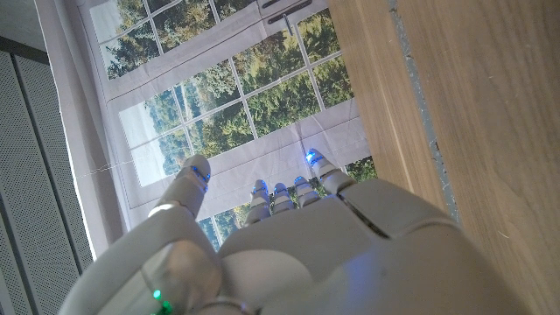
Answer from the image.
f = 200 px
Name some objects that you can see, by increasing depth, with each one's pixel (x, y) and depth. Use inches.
wooden panel: [397, 140], 13.7 in
window print curtain: [278, 81], 21.4 in
window print curtain: [129, 33], 24.3 in
gray perforated panel: [56, 145], 42.8 in

